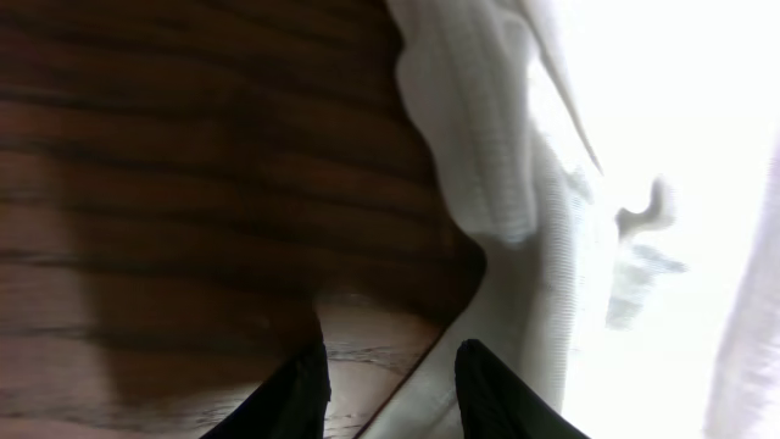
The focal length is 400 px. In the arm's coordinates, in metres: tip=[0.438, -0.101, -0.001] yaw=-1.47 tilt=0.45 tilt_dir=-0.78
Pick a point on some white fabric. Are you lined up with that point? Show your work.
White fabric: pixel (600, 310)
Where the gripper would land: (378, 344)
Gap right in the picture ≈ 0.069 m
Gap up in the picture ≈ 0.002 m
Picture right, in the arm's axes = (cos(yaw), sin(yaw)) = (cos(-1.47), sin(-1.47)) = (0.101, -0.995)
Picture up, in the arm's axes = (-sin(yaw), cos(yaw)) = (0.995, 0.101)
Move = gap right × picture right + gap up × picture up = 0.069 × (0.101, -0.995) + 0.002 × (0.995, 0.101) = (0.009, -0.068) m
Goal = tip + move = (0.438, -0.101) + (0.009, -0.068) = (0.447, -0.169) m
Length of the move = √(0.009² + (-0.068)²) = 0.069 m
Lined up (within 0.02 m)? 0.069 ≥ 0.02, so no
